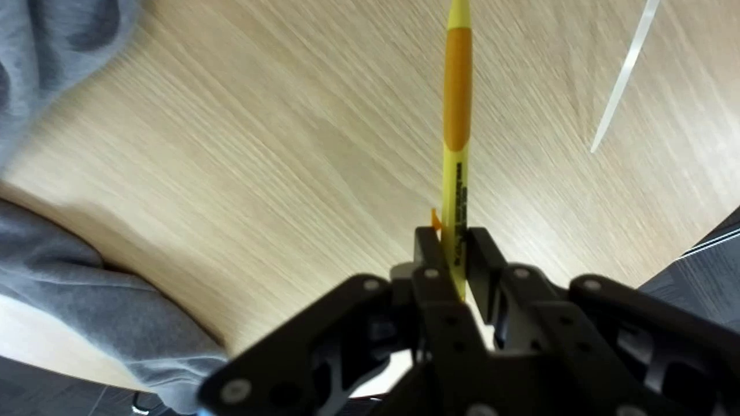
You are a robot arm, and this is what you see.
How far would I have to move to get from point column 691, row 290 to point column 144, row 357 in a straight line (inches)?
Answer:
about 65.3 in
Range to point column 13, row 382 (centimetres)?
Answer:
about 217.4 cm
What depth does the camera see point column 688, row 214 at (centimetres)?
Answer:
about 32.7 cm
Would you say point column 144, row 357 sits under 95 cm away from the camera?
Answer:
yes
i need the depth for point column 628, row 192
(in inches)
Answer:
about 12.5 in
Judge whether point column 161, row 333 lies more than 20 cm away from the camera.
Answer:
yes
